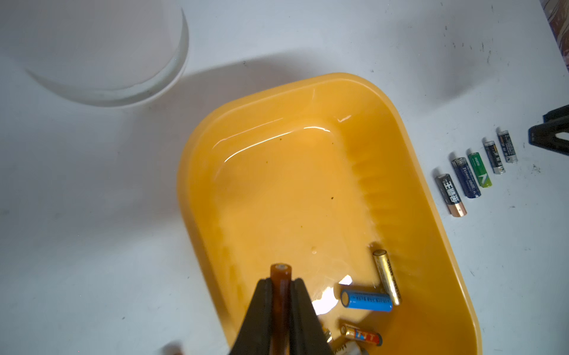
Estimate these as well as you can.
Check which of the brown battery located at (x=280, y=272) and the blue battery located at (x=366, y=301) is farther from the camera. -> My answer is the blue battery.
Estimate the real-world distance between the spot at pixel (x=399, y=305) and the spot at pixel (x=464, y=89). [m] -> approx 0.276 m
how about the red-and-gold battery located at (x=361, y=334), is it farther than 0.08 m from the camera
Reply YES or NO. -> YES
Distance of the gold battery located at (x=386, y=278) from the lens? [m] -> Its depth is about 0.197 m.
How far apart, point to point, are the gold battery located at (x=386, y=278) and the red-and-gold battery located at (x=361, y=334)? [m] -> I get 0.054 m.
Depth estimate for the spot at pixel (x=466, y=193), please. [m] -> Its depth is about 0.249 m.
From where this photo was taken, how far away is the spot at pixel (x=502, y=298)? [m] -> 0.250 m.
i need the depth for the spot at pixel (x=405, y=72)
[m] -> 0.247 m.
